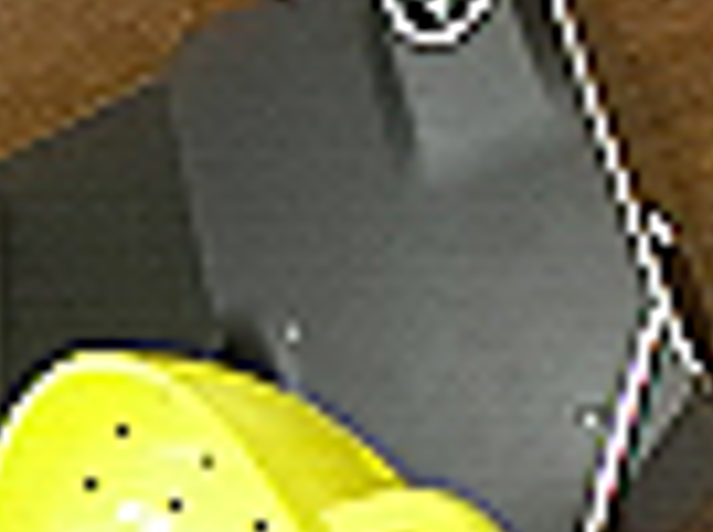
Input: Report the depth value at pixel (239, 281). In inches, please. Roughly is fine. Don't use digits.
Output: twenty-one inches
Input: What distance is pixel (186, 5) from the camera at, in inches? Roughly is fine. Don't use digits.
Output: thirty-four inches
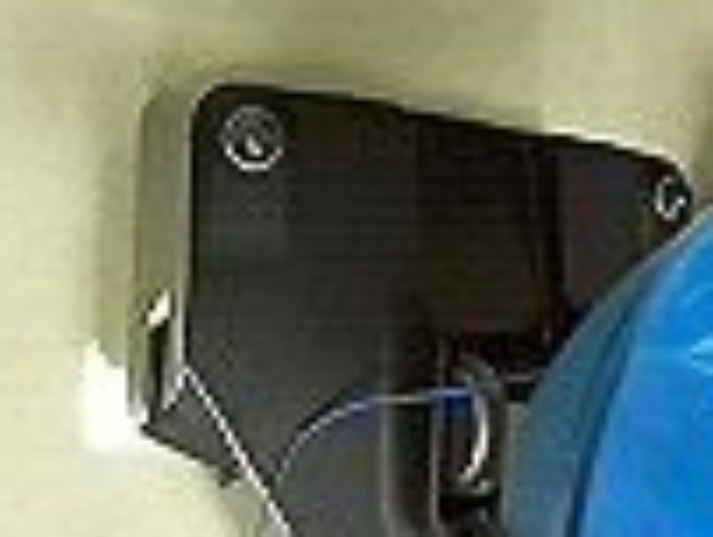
Input: Report the depth value at pixel (335, 243). In inches, please. Roughly is fine. Don't use digits.
Output: twenty-three inches
Input: What distance is pixel (264, 215) from the camera at, in inches? Roughly is fine. Don't use digits.
Output: twenty-two inches
